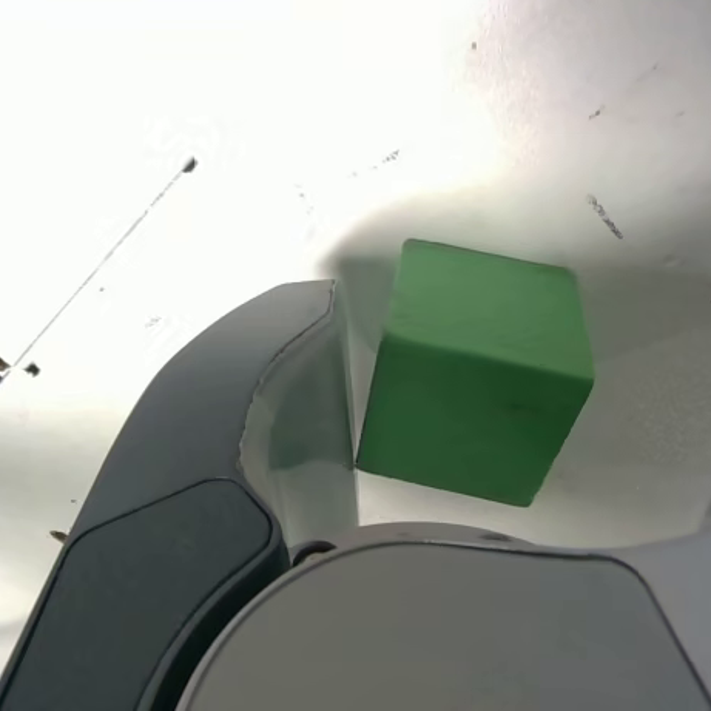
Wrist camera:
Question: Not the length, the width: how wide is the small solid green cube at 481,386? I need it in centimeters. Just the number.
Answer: 3.8

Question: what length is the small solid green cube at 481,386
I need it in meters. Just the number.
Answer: 0.054

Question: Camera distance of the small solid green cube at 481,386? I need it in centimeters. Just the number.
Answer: 11.0

